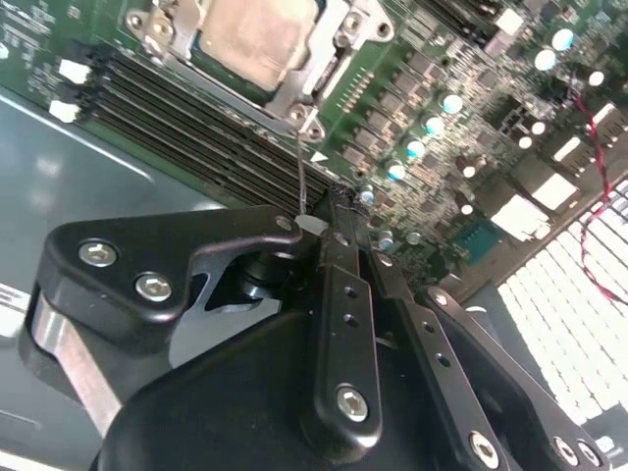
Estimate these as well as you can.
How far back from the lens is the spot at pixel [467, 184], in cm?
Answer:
Somewhere near 20.8 centimetres.
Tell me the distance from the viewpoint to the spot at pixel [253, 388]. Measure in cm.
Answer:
Approximately 6.5 centimetres.
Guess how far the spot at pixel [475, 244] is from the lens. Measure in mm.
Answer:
Estimated at 219 millimetres.
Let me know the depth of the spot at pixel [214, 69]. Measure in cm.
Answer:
That's 17.8 centimetres.
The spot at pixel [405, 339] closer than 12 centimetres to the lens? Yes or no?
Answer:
Yes.
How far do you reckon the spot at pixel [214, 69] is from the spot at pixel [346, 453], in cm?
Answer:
Looks like 16.9 centimetres.
